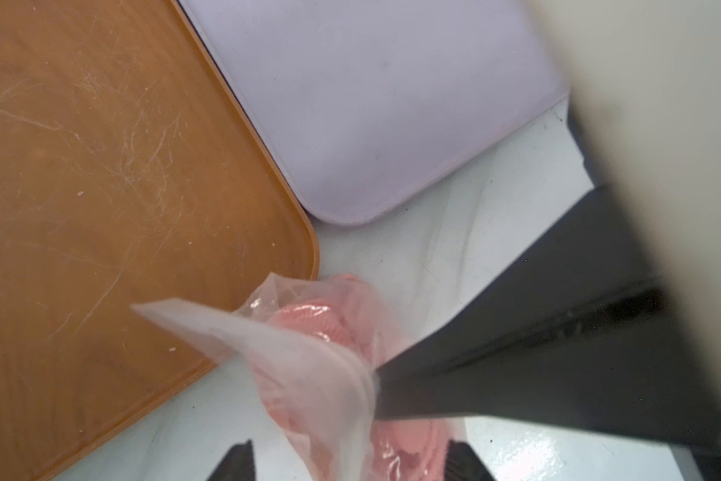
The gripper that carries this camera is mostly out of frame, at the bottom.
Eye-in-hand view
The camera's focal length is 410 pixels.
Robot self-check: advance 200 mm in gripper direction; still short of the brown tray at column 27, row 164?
No.
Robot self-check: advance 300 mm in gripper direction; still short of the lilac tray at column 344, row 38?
No.
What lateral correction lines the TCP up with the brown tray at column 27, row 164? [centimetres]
Around 18.6 cm to the left.
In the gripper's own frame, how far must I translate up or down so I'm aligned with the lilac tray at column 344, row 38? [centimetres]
Move the gripper 7.4 cm up.
